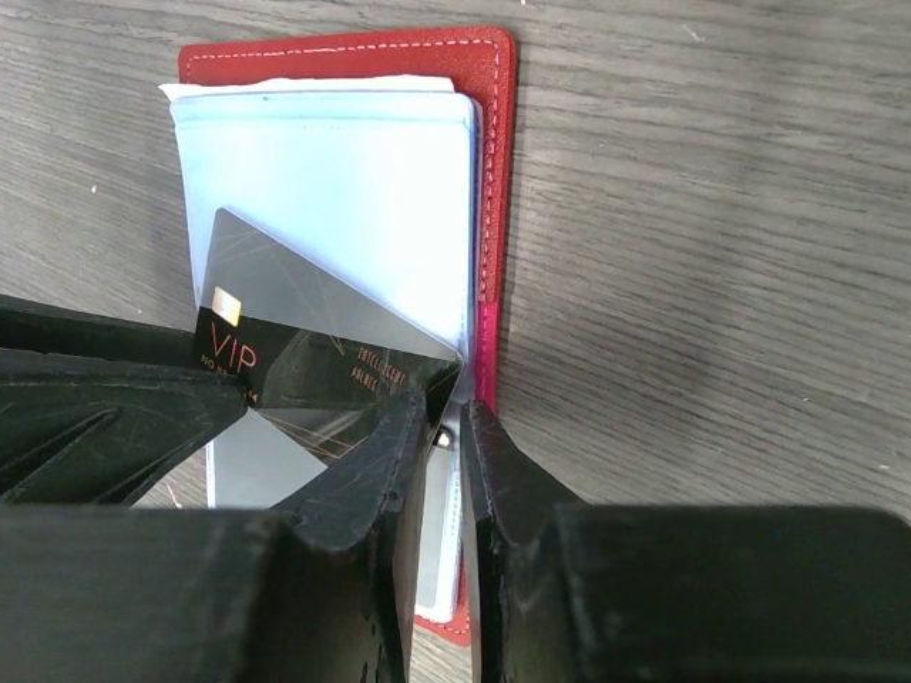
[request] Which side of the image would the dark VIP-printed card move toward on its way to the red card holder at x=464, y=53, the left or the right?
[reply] right
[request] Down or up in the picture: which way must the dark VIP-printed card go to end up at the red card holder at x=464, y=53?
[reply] up
